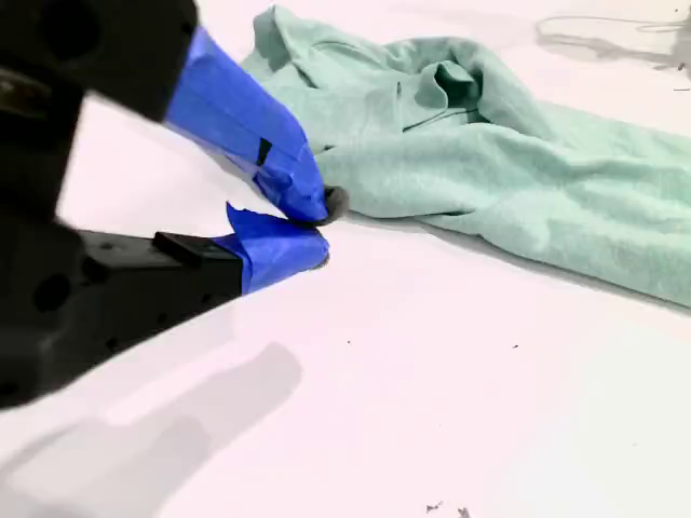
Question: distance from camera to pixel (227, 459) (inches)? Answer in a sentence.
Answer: In this image, the depth of pixel (227, 459) is roughly 4.7 inches.

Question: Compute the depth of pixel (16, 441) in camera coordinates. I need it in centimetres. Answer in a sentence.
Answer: From the lens, pixel (16, 441) is about 12.3 centimetres away.

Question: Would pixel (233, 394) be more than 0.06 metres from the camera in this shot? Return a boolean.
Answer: true

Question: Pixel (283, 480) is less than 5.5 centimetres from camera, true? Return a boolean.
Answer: false

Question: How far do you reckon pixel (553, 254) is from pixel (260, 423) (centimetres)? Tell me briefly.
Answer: Straight-line distance, pixel (553, 254) to pixel (260, 423): 11.7 centimetres.

